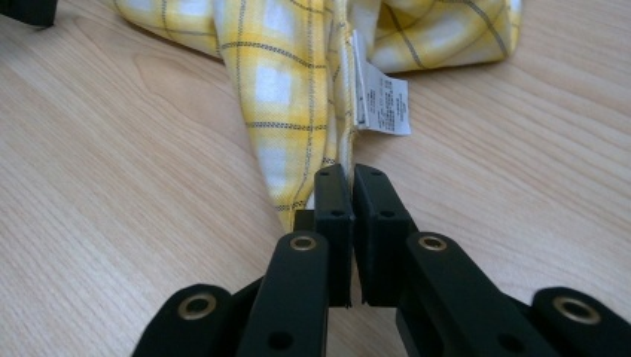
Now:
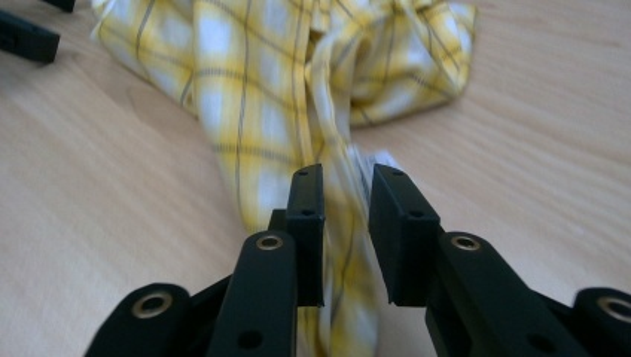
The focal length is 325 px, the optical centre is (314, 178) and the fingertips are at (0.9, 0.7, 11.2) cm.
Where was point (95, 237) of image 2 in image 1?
[102, 219]
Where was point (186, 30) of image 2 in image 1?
out of view
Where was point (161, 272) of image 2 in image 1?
[175, 257]
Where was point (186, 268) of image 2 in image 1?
[202, 253]
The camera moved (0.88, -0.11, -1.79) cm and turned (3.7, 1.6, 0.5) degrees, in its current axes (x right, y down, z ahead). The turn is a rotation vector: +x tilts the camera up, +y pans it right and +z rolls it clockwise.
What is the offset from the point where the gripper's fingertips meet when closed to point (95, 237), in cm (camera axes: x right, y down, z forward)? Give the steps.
In image 1: (102, 219)
Lens distortion: small
Corrected for the turn = (102, 219) rotated by (-3.7, -1.6, -0.5) degrees = (87, 243)
Shift in x = 87 - 95 = -8 px, too small to triangulate
Depth ~ 14.2 cm
Right of the camera = (x - centre x) * depth / focal length = (95 - 314) * 14.2 / 325 = -9.6 cm
Down from the camera = (y - centre y) * depth / focal length = (237 - 178) * 14.2 / 325 = 2.6 cm
From the fingertips = (right, down, depth) - fingertips = (-9.6, 2.6, 14.2) - (0.9, 0.7, 11.2) = (-10.5, 1.9, 3.0) cm
Between the fingers? no
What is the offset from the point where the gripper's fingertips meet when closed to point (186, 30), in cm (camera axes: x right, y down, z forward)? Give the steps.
In image 1: out of view, so can't triangulate
Depth ~ 18.3 cm
Right of the camera = (x - centre x) * depth / focal length = (186 - 314) * 18.3 / 325 = -7.2 cm
Down from the camera = (y - centre y) * depth / focal length = (30 - 178) * 18.3 / 325 = -8.3 cm
From the fingertips = (right, down, depth) - fingertips = (-7.2, -8.3, 18.3) - (0.9, 0.7, 11.2) = (-8.1, -9.0, 7.1) cm
Between the fingers? no
